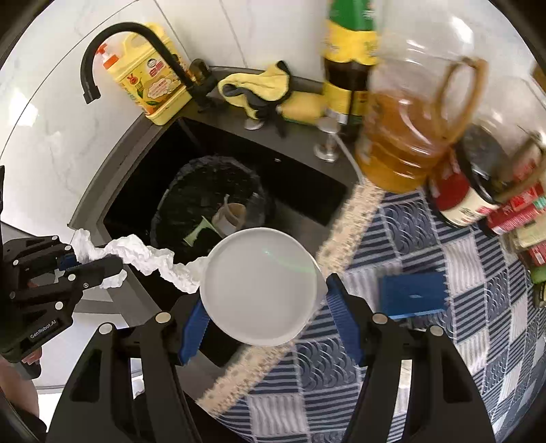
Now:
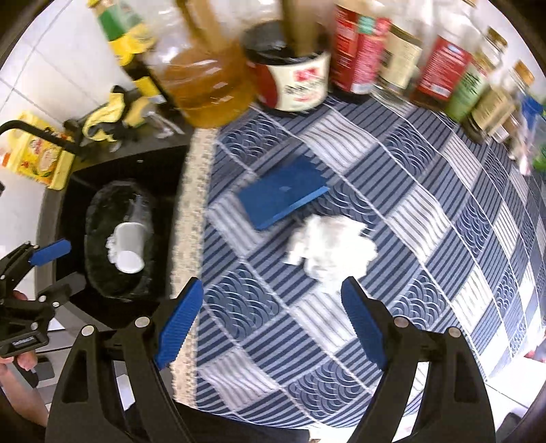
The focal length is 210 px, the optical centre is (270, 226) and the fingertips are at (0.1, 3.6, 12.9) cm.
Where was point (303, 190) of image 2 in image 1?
[427, 305]
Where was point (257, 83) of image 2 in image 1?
[443, 181]
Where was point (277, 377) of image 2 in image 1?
[313, 425]
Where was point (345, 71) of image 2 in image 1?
[500, 214]
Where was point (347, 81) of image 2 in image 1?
[496, 222]
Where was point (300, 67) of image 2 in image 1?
[486, 204]
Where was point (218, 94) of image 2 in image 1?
[405, 168]
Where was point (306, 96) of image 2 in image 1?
[468, 219]
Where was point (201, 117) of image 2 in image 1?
[377, 172]
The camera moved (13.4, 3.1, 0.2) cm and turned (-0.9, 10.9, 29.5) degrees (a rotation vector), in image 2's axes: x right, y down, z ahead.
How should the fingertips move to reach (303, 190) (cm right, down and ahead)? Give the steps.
Same point in image 1: (427, 305)
Lens distortion: too large to triangulate
Depth ≈ 21.2 cm
Right of the camera = (x - centre x) · depth / focal length = (303 - 270) · 21.2 / 210 = 3.3 cm
Down from the camera = (y - centre y) · depth / focal length = (190 - 226) · 21.2 / 210 = -3.6 cm
From the fingertips = (right, down, depth) - fingertips = (3.3, -3.6, 21.2) - (0.1, 3.6, 12.9) = (3.2, -7.2, 8.3) cm
Between the fingers? no
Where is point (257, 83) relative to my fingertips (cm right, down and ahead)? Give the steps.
Same point in image 1: (443, 181)
Lens distortion: too large to triangulate
Depth ≈ 21.2 cm
Right of the camera ≈ -1.5 cm
Down from the camera ≈ -17.4 cm
From the fingertips = (right, down, depth) - fingertips = (-1.5, -17.4, 21.2) - (0.1, 3.6, 12.9) = (-1.6, -21.0, 8.3) cm
Between the fingers? no
